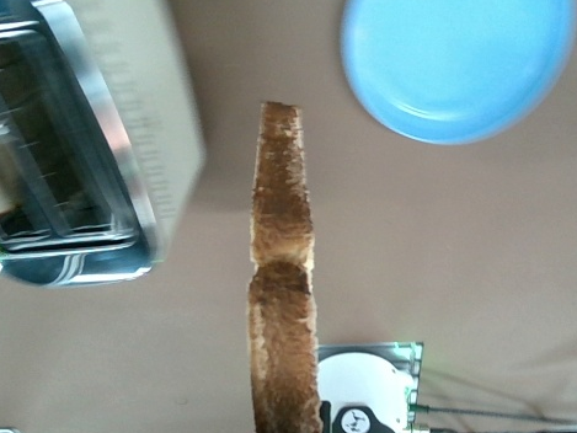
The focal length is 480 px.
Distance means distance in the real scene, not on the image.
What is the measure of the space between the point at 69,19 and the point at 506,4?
35.2 centimetres

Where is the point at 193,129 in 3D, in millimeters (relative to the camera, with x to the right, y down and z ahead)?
(-93, -85, 489)

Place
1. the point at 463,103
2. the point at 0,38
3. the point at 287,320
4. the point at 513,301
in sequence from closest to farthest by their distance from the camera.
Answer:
the point at 287,320, the point at 0,38, the point at 463,103, the point at 513,301

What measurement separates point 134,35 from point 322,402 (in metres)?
0.319

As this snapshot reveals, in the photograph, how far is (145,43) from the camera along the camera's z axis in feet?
1.290

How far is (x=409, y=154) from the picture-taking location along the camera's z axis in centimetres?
51.7

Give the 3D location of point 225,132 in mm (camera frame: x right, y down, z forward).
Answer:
(-65, -88, 519)

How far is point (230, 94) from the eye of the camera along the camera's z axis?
0.495 meters

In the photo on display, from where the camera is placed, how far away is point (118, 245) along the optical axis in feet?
1.253

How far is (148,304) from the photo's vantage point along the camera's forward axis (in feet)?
2.210

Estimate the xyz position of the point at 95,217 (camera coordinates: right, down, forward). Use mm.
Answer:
(-150, 1, 385)

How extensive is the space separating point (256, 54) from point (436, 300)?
395 mm

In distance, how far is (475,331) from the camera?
669 mm

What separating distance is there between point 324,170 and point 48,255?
0.932 feet

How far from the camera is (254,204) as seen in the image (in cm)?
13.8

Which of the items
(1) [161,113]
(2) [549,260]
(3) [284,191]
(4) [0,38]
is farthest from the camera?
(2) [549,260]

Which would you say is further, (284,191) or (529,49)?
(529,49)

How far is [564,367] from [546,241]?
0.896 ft

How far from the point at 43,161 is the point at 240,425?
64.0 cm

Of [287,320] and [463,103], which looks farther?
[463,103]

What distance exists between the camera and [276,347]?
0.113 metres

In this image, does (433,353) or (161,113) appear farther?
(433,353)

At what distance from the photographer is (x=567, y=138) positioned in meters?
0.493
